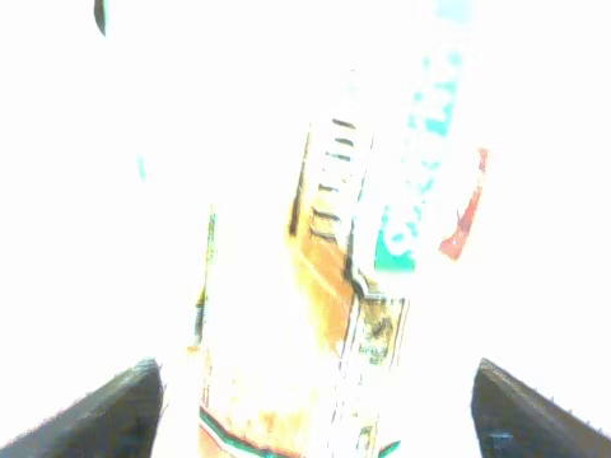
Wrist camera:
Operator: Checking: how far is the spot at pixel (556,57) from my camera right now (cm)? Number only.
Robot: 17.1
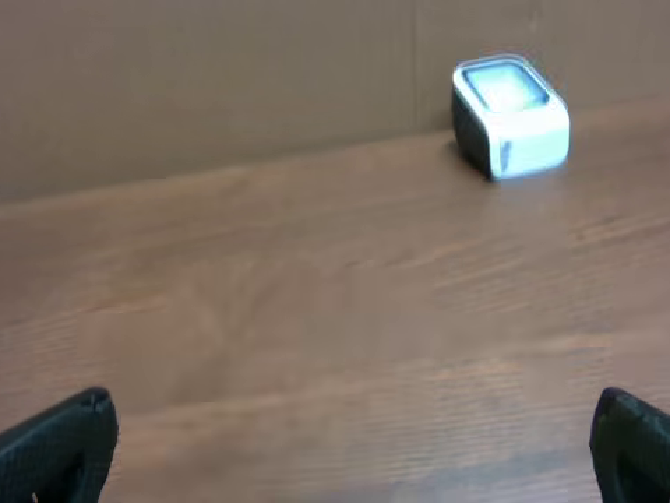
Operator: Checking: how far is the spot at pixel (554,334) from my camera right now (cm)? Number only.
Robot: 29.3
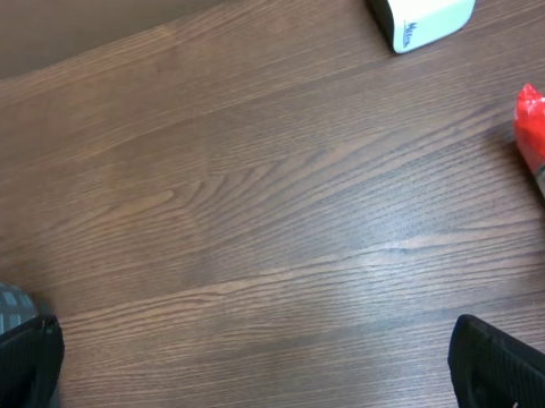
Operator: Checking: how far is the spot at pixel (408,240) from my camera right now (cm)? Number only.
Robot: 38.3
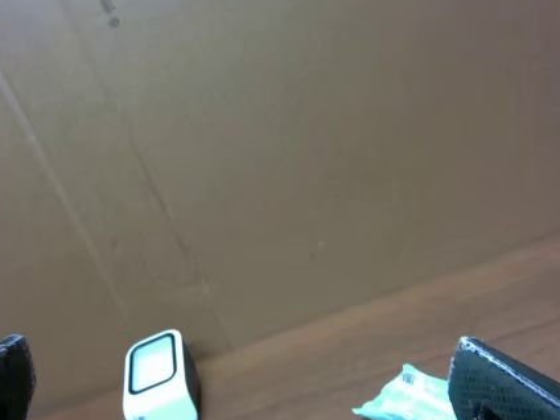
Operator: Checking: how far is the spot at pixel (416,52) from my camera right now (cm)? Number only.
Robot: 58.0
